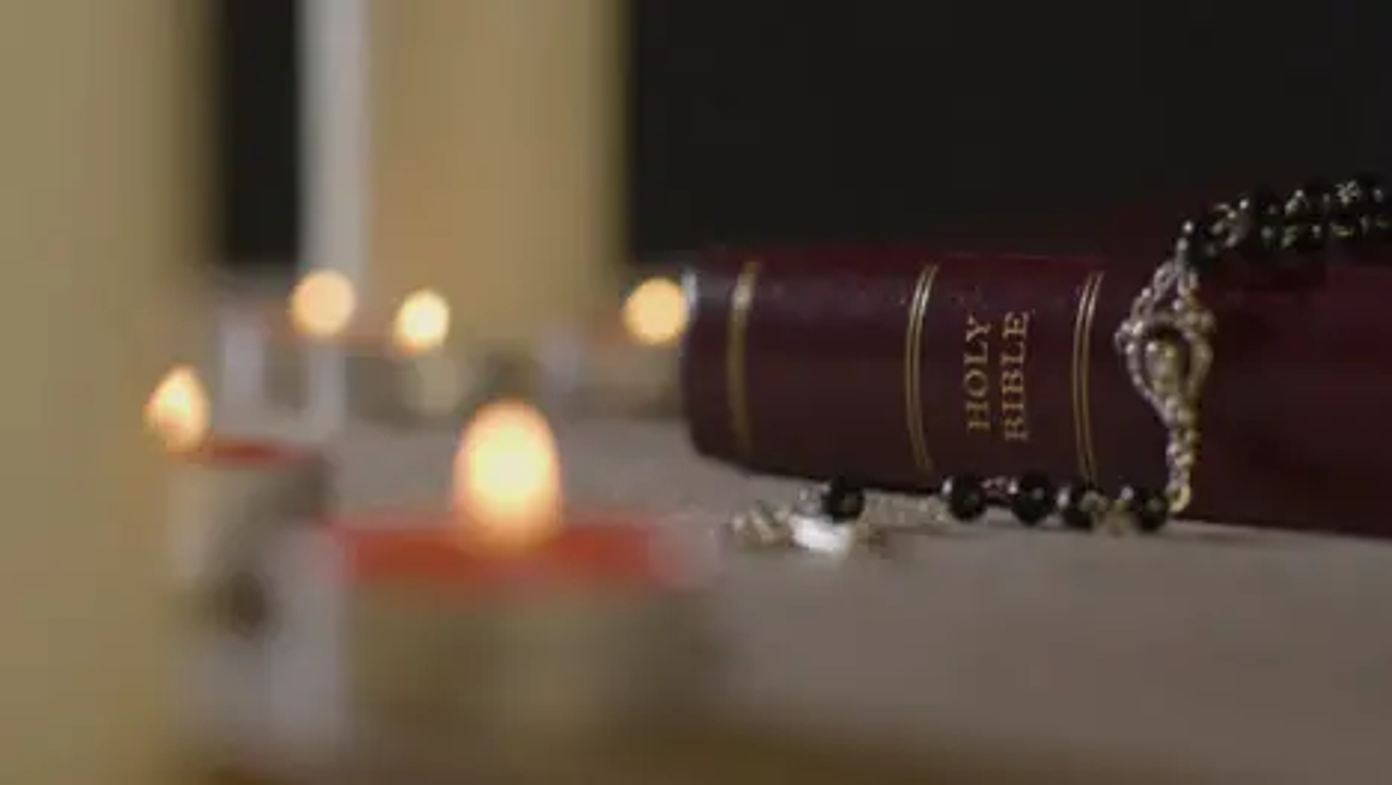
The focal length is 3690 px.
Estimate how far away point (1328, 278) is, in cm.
50.6
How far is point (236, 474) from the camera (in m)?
0.416
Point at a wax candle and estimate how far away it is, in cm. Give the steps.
Position in the image: (486, 616)
Opposite edges: (281, 634), (697, 596)
Apparent span = √((697 − 281)² + (634 − 596)²) = 418 px
Actual span ≈ 3.9 cm
Depth = focal length × actual span / apparent span = 3690 × 3.9 / 418 = 34.4 cm
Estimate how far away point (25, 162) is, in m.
0.315
